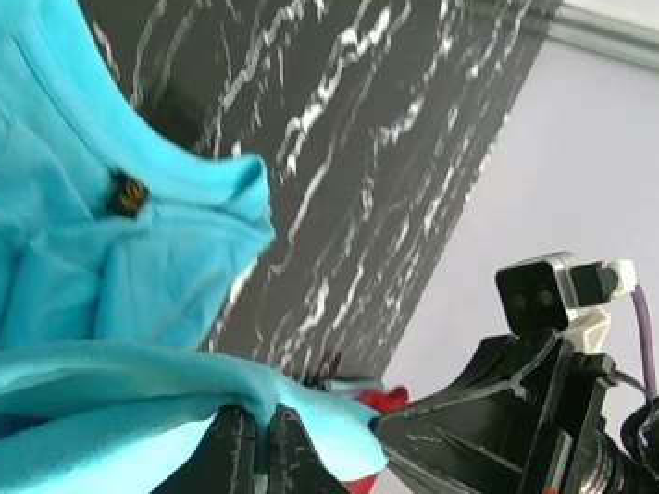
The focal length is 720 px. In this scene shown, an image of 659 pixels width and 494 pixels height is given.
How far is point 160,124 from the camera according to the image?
11.24 inches

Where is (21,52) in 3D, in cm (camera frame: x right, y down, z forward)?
(-8.9, -5.6, 20.7)

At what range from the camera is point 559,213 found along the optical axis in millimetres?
761

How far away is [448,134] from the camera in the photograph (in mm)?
606

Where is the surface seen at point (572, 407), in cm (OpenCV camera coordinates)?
(12.0, 8.0, 35.9)

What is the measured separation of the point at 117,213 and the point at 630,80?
2.102 feet

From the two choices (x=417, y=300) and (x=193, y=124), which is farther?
(x=417, y=300)

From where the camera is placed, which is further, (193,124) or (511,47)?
(511,47)

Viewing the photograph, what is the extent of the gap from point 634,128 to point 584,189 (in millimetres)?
74

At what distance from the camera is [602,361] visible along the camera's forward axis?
35.9cm

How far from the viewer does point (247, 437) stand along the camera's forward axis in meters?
0.114

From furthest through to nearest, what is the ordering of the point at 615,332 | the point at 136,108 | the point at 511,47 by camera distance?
the point at 615,332 → the point at 511,47 → the point at 136,108

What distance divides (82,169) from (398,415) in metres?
0.169

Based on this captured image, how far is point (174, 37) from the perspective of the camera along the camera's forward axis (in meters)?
0.275

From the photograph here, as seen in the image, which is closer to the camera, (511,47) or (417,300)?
(511,47)

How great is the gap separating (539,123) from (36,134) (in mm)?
644

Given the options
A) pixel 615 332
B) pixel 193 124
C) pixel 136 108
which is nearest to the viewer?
pixel 136 108

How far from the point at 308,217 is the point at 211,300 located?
0.115 meters

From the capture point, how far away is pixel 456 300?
78.0 cm

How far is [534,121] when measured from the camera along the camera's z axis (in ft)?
2.566

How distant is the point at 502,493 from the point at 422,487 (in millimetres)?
37

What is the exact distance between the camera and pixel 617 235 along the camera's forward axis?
0.742 m

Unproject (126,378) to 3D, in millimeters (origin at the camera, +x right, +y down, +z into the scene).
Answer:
(-43, 28, 148)
